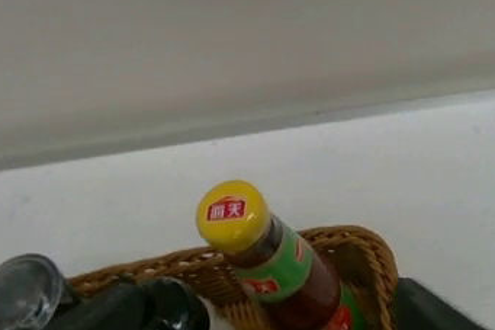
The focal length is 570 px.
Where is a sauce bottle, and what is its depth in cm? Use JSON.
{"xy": [308, 306], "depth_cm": 31.1}
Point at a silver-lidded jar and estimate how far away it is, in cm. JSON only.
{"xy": [25, 294], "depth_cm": 34.2}
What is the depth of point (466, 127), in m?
0.500
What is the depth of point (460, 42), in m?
0.499
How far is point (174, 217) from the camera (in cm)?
53.3
